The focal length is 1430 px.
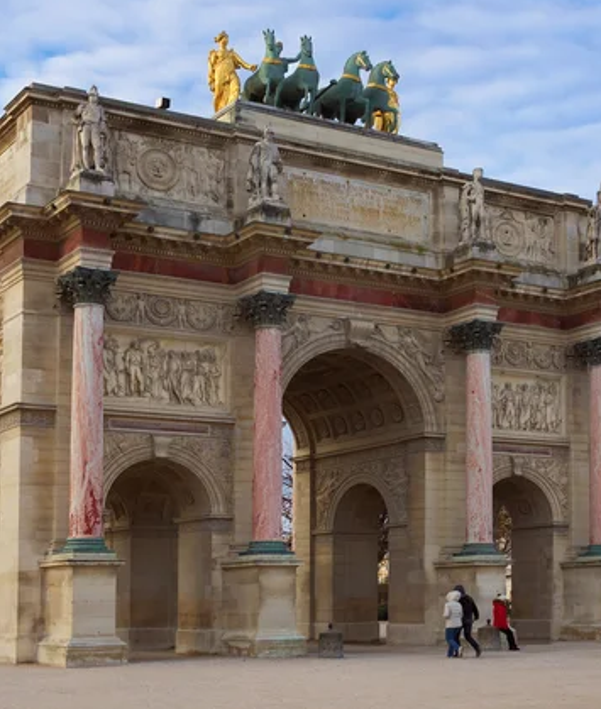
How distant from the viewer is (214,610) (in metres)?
32.0

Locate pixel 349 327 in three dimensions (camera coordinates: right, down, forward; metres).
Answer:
(1.19, -0.66, 34.51)

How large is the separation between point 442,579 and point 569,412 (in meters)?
6.45

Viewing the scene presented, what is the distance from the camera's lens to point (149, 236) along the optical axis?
31.6 metres

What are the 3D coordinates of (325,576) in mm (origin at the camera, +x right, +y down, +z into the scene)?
(694, 6063, 39290)

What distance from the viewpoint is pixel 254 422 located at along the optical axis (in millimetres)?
32105

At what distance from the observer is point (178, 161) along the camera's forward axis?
3306 cm

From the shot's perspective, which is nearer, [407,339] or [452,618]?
[452,618]

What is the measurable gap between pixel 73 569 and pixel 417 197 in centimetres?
1369

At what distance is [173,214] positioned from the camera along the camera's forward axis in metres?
32.5

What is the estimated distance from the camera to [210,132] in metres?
33.5

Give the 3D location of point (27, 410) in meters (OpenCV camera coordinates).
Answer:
(-5.78, 1.18, 30.30)

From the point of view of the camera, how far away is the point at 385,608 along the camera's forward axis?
59.6 meters

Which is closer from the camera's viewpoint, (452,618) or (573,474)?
(452,618)

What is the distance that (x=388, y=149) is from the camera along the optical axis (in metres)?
36.8

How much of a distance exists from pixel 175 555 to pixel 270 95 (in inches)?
471

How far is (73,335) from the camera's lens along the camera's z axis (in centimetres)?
3026

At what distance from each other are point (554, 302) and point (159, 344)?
11792mm

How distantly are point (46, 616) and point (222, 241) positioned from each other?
920cm

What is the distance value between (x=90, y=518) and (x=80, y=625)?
2.16m
